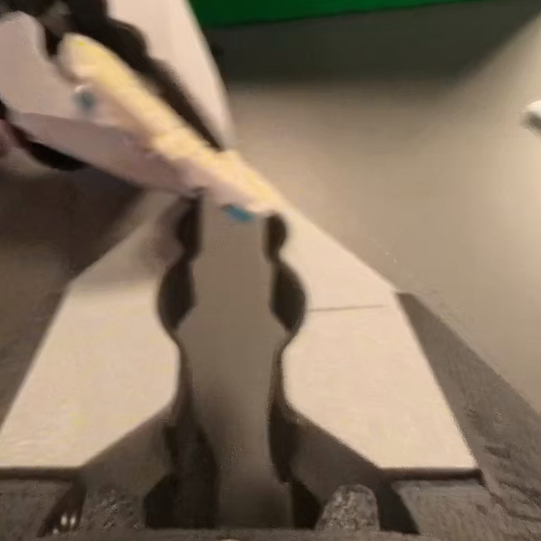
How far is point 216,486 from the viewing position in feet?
0.511

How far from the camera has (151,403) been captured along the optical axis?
7.3 centimetres

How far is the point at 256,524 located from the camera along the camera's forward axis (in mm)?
147

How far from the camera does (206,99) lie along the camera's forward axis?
12.1 centimetres

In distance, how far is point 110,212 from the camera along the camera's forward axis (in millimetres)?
251

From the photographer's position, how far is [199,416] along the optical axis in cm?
17.1

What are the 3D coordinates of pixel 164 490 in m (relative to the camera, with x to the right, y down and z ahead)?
(-0.037, 0.073, 0.160)

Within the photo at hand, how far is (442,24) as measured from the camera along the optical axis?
0.831ft

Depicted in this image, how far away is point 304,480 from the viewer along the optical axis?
0.078m

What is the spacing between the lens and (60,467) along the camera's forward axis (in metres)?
0.063
